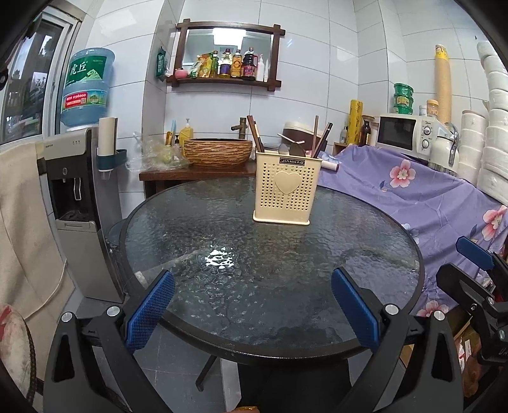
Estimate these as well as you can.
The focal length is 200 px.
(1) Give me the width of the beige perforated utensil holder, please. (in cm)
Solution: roughly 13.1 centimetres
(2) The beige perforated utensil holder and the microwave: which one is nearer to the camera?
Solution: the beige perforated utensil holder
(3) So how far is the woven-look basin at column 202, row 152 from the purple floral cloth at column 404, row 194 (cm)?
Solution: roughly 100.0 centimetres
